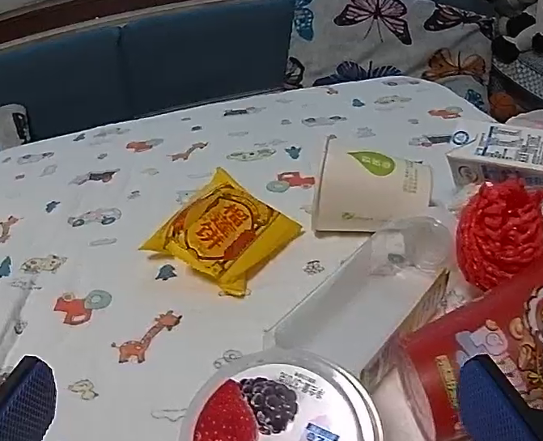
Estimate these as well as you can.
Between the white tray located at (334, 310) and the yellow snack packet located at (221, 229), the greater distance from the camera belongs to the yellow snack packet.
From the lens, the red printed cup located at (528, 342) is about 19.5 cm away.
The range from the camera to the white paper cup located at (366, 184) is 34.6 cm.
